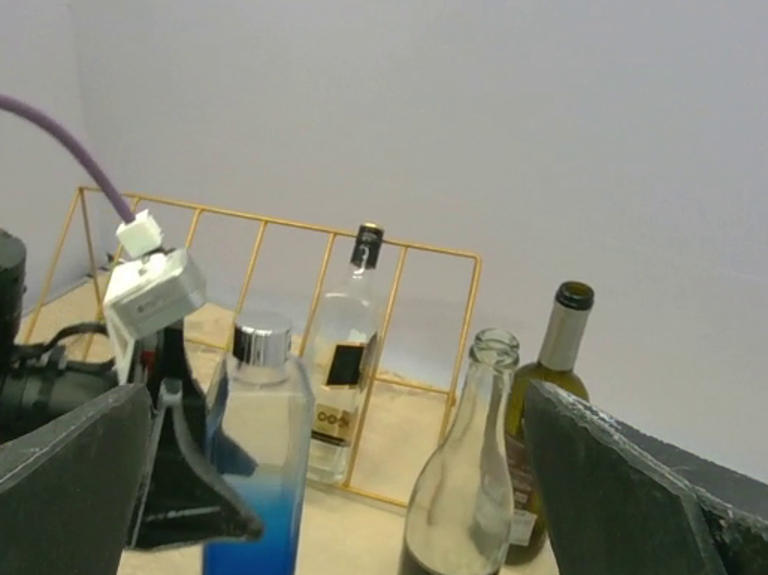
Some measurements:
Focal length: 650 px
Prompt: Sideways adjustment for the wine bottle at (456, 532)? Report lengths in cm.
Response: Right by 8.8 cm

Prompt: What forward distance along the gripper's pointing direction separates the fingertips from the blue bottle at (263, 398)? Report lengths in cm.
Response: About 13.7 cm

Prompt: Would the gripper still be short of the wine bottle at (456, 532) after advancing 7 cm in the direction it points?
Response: Yes

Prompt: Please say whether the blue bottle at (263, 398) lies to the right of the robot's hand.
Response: No

